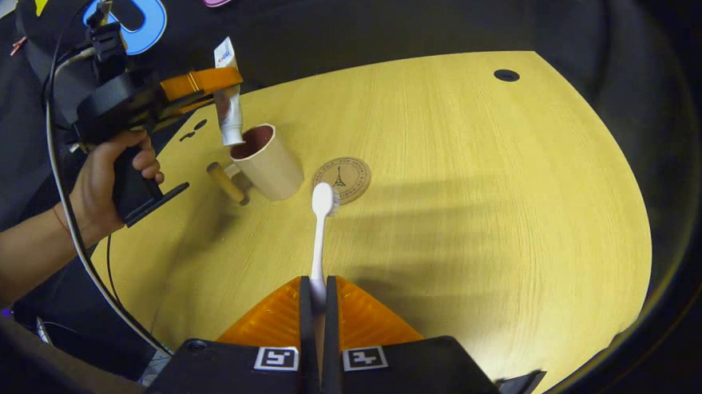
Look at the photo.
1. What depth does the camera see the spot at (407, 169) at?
about 34 centimetres
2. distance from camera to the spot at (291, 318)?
about 10 centimetres
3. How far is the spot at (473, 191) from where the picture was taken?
about 29 centimetres
